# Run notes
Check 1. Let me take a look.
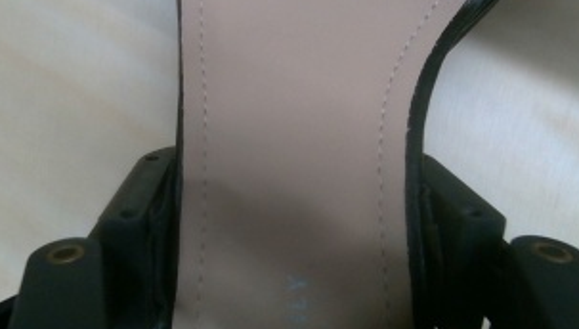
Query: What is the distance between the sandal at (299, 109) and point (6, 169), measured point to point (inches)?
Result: 5.4 inches
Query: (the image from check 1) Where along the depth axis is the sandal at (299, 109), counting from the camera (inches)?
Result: 3.2 inches
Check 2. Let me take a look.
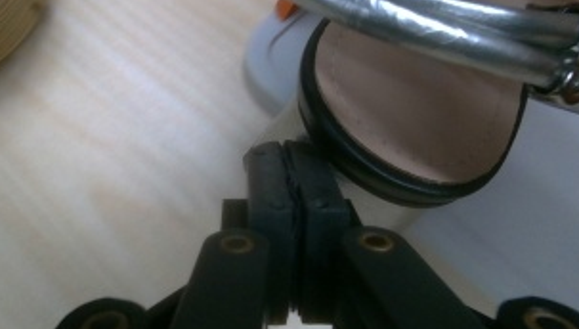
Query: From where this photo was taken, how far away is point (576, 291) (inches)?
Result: 6.3 inches
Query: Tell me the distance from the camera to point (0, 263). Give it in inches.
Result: 5.4 inches
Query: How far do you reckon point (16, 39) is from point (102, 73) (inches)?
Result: 1.3 inches
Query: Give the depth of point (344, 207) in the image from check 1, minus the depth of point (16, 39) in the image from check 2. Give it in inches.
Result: -2.5 inches
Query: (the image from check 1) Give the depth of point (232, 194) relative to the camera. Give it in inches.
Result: 3.2 inches
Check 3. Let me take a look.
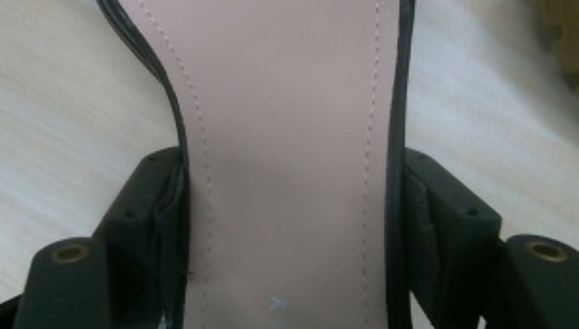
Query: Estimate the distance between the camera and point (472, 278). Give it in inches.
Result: 3.0 inches
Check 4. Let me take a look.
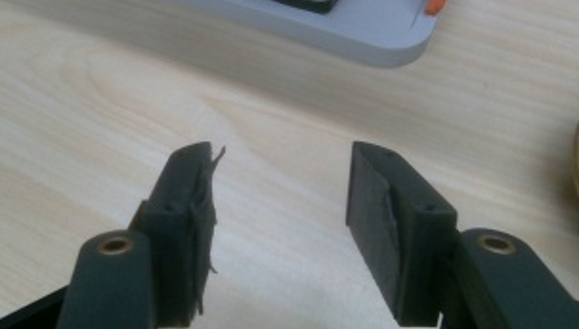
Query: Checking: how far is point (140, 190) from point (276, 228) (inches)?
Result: 2.3 inches
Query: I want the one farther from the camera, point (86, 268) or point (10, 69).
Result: point (10, 69)
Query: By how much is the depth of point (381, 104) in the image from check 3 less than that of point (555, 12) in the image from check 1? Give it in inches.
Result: 2.3 inches
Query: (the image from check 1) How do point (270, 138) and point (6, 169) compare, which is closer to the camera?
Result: point (270, 138)
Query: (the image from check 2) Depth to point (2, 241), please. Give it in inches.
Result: 5.5 inches
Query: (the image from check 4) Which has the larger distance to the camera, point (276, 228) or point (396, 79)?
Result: point (396, 79)
